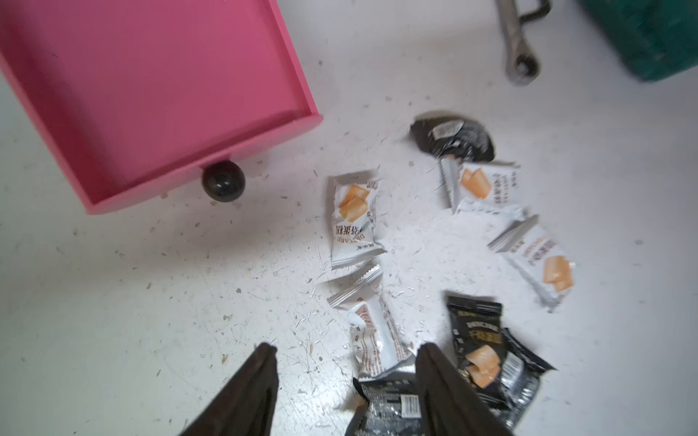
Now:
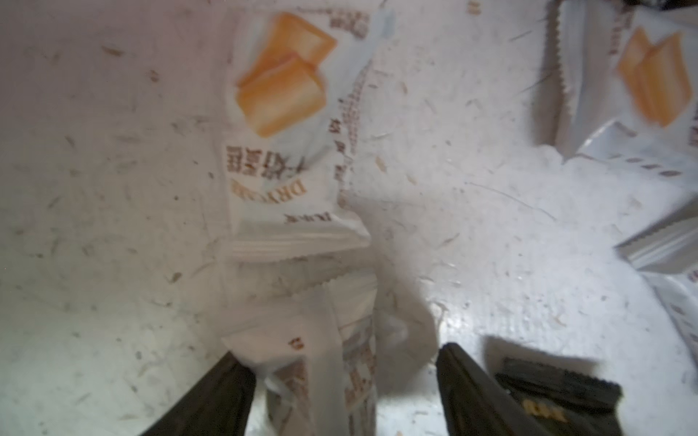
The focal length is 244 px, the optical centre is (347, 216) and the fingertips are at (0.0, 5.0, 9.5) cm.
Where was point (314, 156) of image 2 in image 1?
[364, 225]
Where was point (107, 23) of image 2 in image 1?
[281, 188]
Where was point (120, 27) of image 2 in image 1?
[285, 188]
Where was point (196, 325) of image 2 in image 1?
[319, 300]
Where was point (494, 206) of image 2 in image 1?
[433, 234]
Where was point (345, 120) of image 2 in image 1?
[371, 211]
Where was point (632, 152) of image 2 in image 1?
[477, 207]
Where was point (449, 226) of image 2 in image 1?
[416, 245]
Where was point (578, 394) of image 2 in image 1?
[482, 309]
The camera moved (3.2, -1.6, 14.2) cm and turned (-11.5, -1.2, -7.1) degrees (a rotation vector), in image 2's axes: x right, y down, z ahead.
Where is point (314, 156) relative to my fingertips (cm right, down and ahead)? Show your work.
In image 1: (364, 225)
Lens distortion: small
With the camera's turn undone = (364, 225) rotated by (11.5, 1.2, 7.1) degrees = (371, 178)
Parallax in x = 371 - 314 = 57 px
Pixels from centre = 371 - 347 = 24 px
Depth = (focal length * move right - pixels from centre * move ahead) / parallax = (244 * 3.2 - 24 * 14.2) / 57 = (780.8 - 340.8) / 57 = 440 / 57 = 7.7 cm
Right of the camera = (x - centre x) * depth / focal length = (314 - 347) * 7.7 / 244 = -1.0 cm
Down from the camera = (y - centre y) * depth / focal length = (156 - 216) * 7.7 / 244 = -1.9 cm
From the fingertips = (right, down, depth) - fingertips = (-1.0, -1.9, 7.7) - (0.0, 5.0, 9.5) = (-1.0, -6.9, -1.8) cm
Would the fingertips close on that exact spot? no
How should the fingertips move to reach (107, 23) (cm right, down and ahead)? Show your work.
In image 1: (281, 188)
Lens distortion: small
With the camera's turn undone = (281, 188) rotated by (11.5, 1.2, 7.1) degrees = (291, 129)
Parallax in x = 291 - 107 = 184 px
Pixels from centre = 291 - 347 = -56 px
Depth = (focal length * move right - pixels from centre * move ahead) / parallax = (244 * 3.2 - (-56) * 14.2) / 184 = (780.8 - (-795.2)) / 184 = 1576 / 184 = 8.6 cm
Right of the camera: about -8.5 cm
Down from the camera: about -6.4 cm
From the fingertips = (right, down, depth) - fingertips = (-8.5, -6.4, 8.6) - (0.0, 5.0, 9.5) = (-8.5, -11.4, -0.9) cm
Would the fingertips close on that exact spot? no
